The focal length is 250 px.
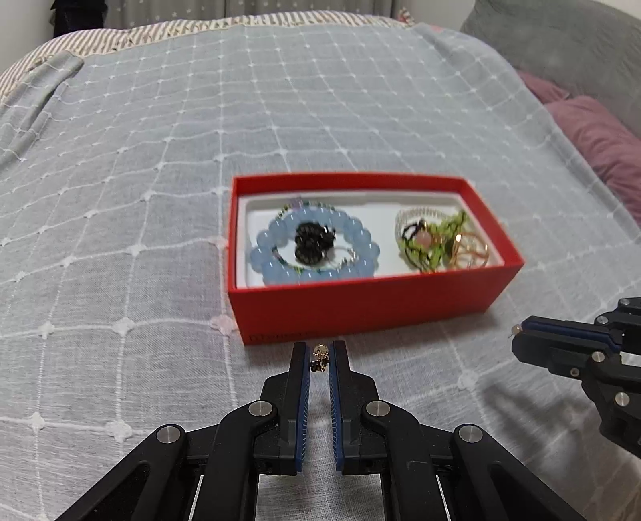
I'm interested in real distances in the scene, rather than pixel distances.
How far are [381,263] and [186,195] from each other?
0.639ft

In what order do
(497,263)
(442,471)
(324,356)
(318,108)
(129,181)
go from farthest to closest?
(318,108) > (129,181) > (497,263) > (324,356) > (442,471)

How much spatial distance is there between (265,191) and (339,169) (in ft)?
0.444

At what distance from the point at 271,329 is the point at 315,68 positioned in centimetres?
63.1

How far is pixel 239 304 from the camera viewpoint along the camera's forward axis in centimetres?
13.5

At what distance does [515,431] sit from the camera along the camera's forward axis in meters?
0.136

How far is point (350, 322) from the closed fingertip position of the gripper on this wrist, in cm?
4.1

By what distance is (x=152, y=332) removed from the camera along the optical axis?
16.1 cm

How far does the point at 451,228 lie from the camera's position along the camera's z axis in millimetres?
196

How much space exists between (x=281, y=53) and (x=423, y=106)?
36.7 cm

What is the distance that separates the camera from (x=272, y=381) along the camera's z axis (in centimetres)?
9.4

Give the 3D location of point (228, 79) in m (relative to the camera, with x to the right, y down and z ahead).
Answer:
(-0.202, -0.414, 0.519)

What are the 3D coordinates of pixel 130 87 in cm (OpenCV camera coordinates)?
(-45.8, -43.9, 49.2)

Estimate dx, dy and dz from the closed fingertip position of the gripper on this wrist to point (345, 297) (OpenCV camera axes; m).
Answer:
(0.013, -0.021, 0.015)

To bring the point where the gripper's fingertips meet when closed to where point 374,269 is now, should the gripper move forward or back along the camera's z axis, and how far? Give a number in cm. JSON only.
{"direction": "forward", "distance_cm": 3.9}

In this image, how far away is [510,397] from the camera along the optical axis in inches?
5.98

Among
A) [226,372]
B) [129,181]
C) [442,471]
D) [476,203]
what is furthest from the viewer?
[129,181]

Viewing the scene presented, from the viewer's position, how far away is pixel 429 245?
0.181m

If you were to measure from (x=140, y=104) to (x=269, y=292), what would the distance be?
59.8cm

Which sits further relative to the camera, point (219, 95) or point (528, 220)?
point (219, 95)

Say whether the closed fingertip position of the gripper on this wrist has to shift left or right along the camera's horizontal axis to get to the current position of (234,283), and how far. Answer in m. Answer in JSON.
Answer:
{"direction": "left", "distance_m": 0.043}

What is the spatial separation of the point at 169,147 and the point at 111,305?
0.790 feet

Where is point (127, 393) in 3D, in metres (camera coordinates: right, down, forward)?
(-0.113, 0.073, 0.133)

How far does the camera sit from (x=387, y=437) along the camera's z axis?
0.219 feet

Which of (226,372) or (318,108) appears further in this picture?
(318,108)

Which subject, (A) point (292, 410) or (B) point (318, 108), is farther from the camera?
(B) point (318, 108)

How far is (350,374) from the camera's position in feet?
0.310
